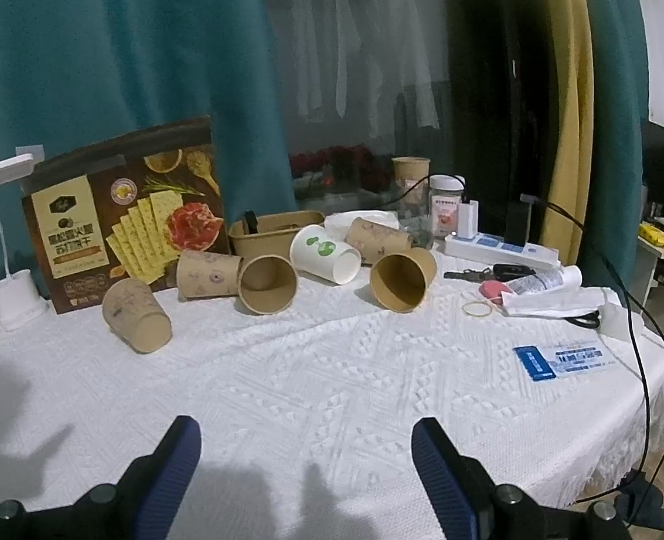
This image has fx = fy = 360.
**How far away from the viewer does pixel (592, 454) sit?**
8.6 in

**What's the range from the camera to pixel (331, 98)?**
40.9 in

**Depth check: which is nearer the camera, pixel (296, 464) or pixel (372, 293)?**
pixel (296, 464)

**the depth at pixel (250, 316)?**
17.2 in

